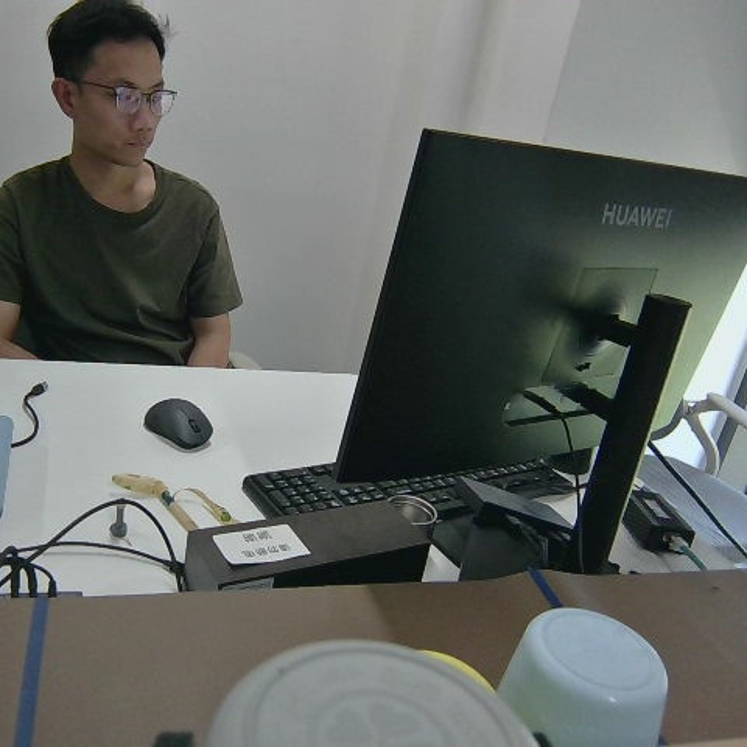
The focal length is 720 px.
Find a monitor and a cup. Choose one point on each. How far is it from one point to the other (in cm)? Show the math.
Monitor: at (526, 245), depth ≈ 61.9 cm
Cup: at (585, 680), depth ≈ 28.4 cm
Offset in the image plane ≈ 24.7 cm
Depth offset = 61.9 − 28.4 = 33.5 cm
Distance = √(offset in the image plane² + depth offset²) = √(24.7² + 33.5²) = 41.6 cm
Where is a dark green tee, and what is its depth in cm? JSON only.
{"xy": [108, 284], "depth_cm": 134.6}
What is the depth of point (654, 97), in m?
1.833
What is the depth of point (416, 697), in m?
0.154
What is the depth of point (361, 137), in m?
2.396
